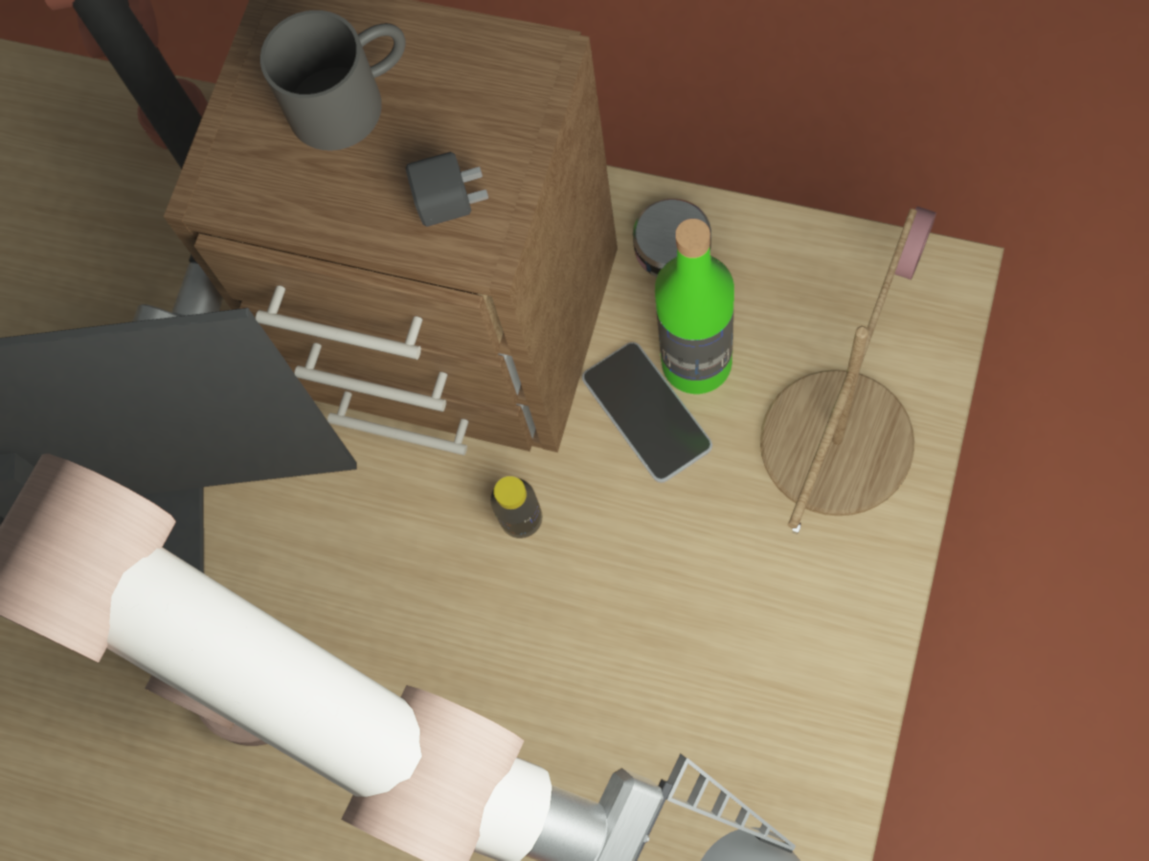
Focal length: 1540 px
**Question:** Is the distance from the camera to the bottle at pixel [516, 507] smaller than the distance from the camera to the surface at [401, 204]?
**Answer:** no

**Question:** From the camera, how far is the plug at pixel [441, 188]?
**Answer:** 1.22 m

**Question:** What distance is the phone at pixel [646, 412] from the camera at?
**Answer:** 1.61 m

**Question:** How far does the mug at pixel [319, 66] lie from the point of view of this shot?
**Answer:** 1.31 m

